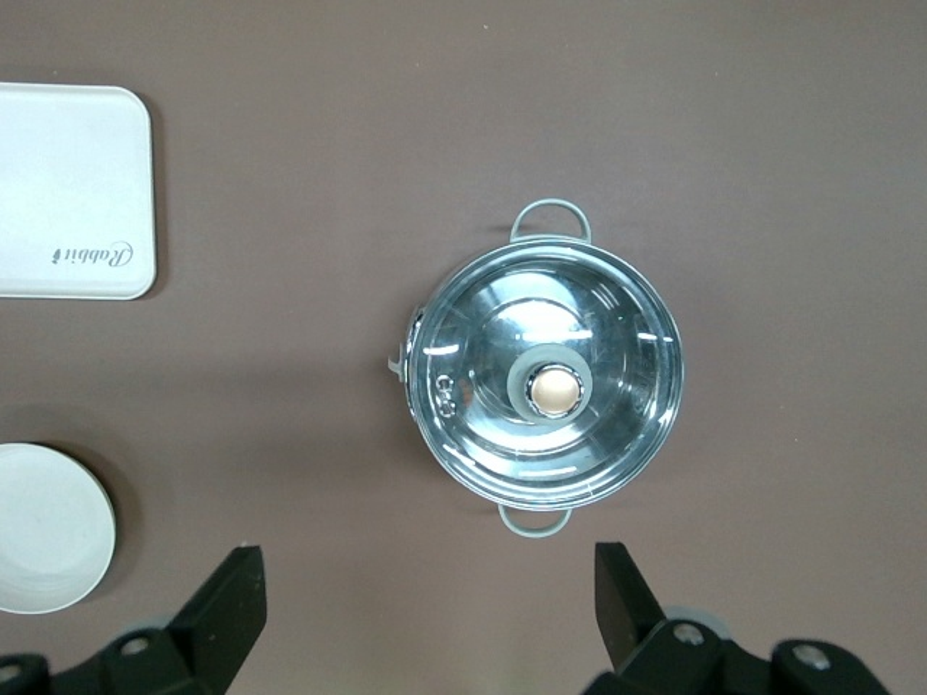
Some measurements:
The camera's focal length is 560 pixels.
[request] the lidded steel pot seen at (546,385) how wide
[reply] approximately 9.5 inches
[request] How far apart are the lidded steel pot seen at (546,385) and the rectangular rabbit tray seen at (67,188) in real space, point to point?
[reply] approximately 21.7 inches
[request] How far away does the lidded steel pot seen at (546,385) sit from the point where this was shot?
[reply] approximately 17.3 inches
